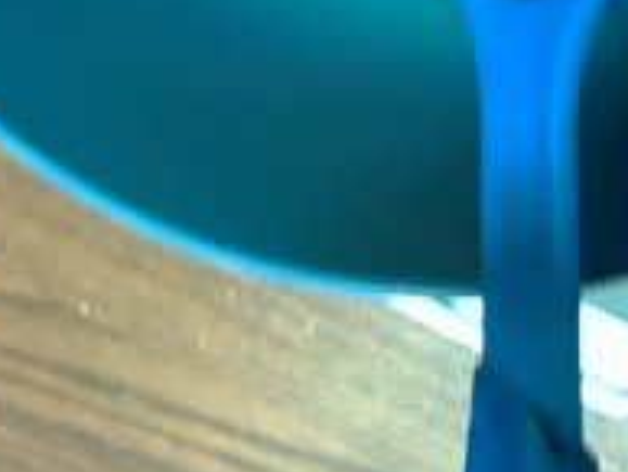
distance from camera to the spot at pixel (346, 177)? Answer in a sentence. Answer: The z-distance from the camera to the spot at pixel (346, 177) is 5.4 inches.
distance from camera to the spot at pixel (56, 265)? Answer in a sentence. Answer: The z-distance from the camera to the spot at pixel (56, 265) is 11.7 inches.
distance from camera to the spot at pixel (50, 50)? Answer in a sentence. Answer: The z-distance from the camera to the spot at pixel (50, 50) is 5.7 inches.
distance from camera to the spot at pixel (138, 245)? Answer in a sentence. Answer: The z-distance from the camera to the spot at pixel (138, 245) is 11.0 inches.
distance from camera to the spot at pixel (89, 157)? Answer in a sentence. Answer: The z-distance from the camera to the spot at pixel (89, 157) is 5.4 inches.
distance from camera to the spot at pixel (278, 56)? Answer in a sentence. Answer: The z-distance from the camera to the spot at pixel (278, 56) is 6.3 inches.
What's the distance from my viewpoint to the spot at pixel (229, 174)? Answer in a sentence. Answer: In this image, the depth of the spot at pixel (229, 174) is roughly 5.5 inches.
